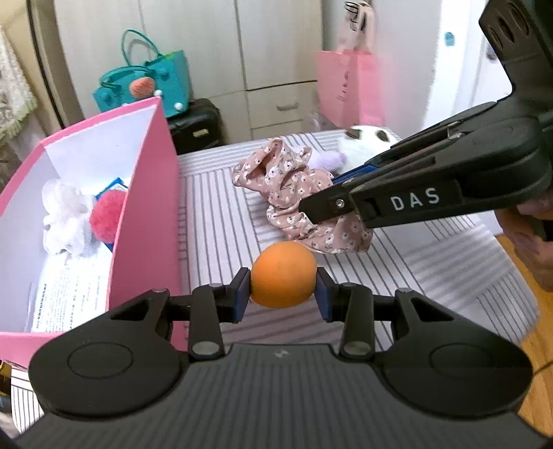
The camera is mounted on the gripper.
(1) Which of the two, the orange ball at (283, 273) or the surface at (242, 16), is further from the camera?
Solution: The surface at (242, 16).
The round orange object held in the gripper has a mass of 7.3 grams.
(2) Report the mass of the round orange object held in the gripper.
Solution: The round orange object has a mass of 7.3 grams.
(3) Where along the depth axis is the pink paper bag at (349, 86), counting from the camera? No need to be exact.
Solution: 27 in.
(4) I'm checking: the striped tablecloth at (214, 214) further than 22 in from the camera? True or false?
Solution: False.
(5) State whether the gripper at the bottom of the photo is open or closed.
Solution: Closed around an object
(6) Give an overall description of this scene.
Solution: A black gripper holds a round orange object above a striped cloth, while another black device marked "UMI" and "DATA" reaches in from the right near a crumpled patterned cloth. A pink box with a white interior stands on the left, holding a white fluffy item and a reddish fuzzy one. A teal bag and a pink bag are in the background, in front of pale cabinets.
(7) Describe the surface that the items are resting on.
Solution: The items are resting on a surface covered with a grey-and-white striped cloth.
